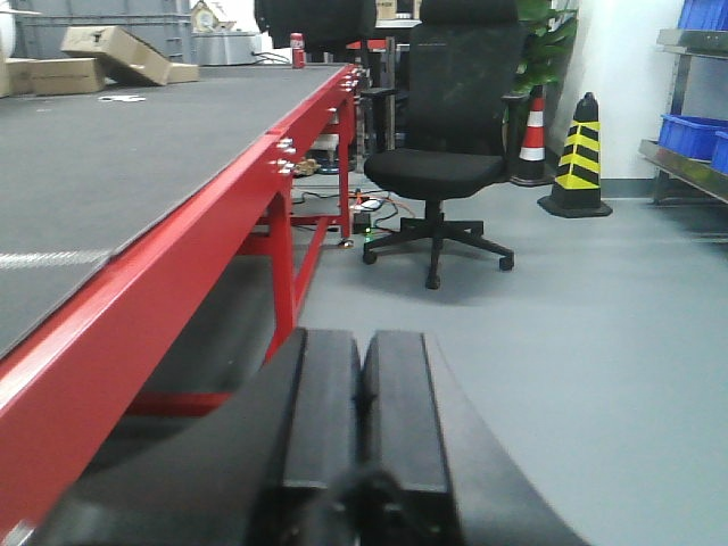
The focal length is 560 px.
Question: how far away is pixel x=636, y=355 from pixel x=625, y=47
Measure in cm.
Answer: about 184.1 cm

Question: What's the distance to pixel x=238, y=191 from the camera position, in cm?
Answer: about 82.9 cm

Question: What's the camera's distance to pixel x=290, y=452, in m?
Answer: about 0.083 m

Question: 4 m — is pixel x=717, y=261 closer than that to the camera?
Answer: yes

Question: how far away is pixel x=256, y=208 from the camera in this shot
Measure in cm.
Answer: about 90.8 cm

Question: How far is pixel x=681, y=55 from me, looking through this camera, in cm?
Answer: about 275.3 cm

